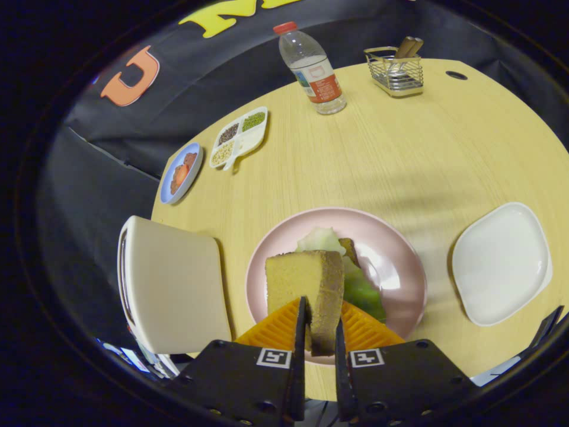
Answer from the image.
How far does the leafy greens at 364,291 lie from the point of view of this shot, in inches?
6.2
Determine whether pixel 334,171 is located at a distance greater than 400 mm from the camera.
no
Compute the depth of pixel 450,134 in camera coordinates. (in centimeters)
17.2
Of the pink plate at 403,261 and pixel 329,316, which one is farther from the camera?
pink plate at 403,261
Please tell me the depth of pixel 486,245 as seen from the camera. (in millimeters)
111
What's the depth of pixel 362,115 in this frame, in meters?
0.267
